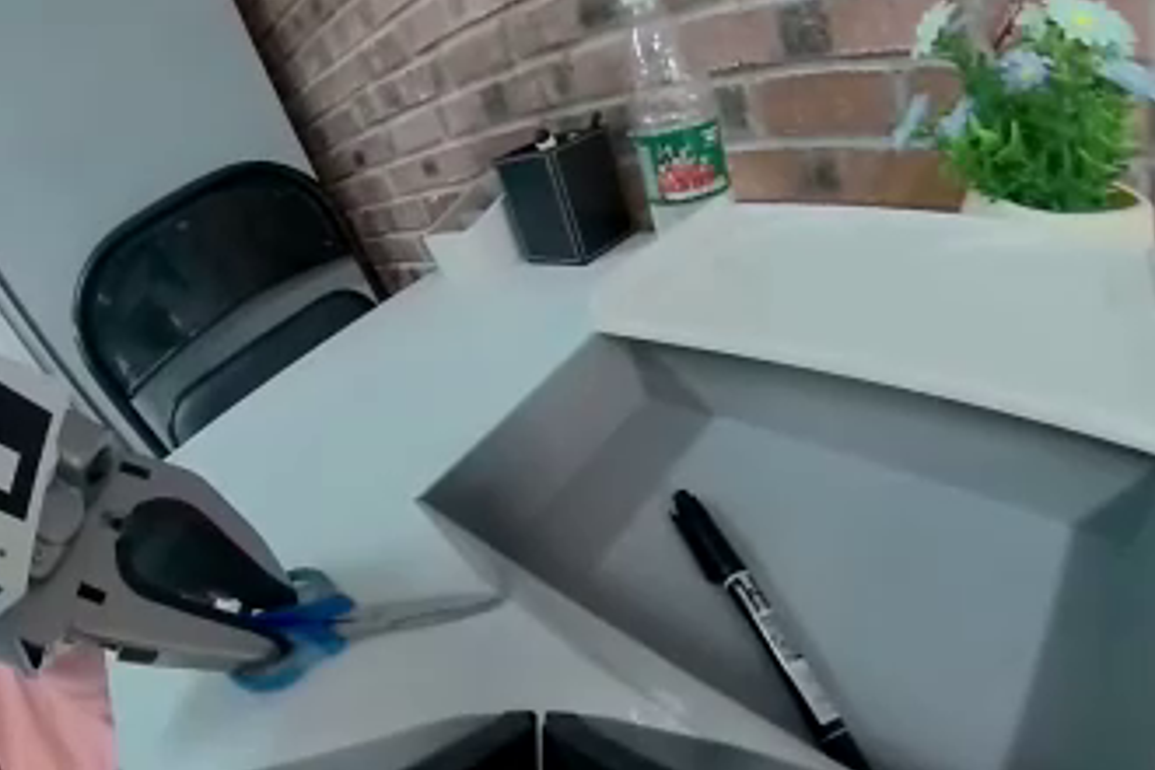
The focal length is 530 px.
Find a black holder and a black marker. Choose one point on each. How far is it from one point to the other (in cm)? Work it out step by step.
Black holder: pixel (565, 194), depth ≈ 45.9 cm
Black marker: pixel (691, 512), depth ≈ 21.0 cm
Difference in the image plane ≈ 26.7 cm
Depth difference = 45.9 - 21.0 = 24.9 cm
Total distance = sqrt(difference in the image plane^2 + depth difference^2) = sqrt(26.7^2 + 24.9^2) = 36.5 cm
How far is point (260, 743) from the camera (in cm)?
20.4
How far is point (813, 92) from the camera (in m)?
0.34
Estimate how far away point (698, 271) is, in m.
0.24
